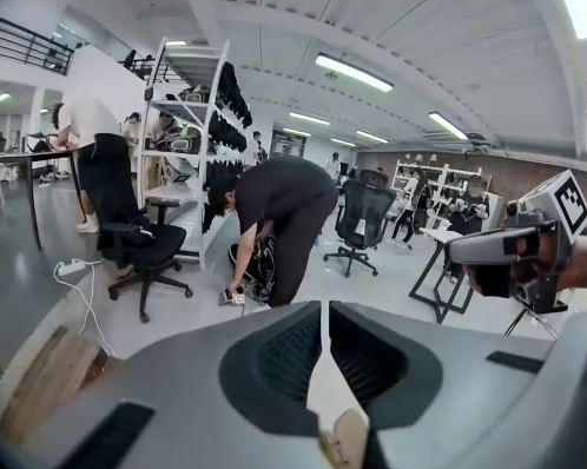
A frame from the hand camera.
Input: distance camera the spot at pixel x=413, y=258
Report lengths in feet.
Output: around 8.3 ft
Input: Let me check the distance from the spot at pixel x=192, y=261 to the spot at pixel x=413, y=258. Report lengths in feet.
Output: around 10.0 ft
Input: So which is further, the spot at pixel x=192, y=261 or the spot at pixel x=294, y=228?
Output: the spot at pixel x=192, y=261
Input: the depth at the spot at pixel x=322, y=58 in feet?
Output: around 5.4 ft
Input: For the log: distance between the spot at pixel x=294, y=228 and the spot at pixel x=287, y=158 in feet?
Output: around 1.5 ft
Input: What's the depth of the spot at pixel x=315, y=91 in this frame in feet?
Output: around 11.0 ft
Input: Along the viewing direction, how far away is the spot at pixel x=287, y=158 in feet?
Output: around 3.5 ft
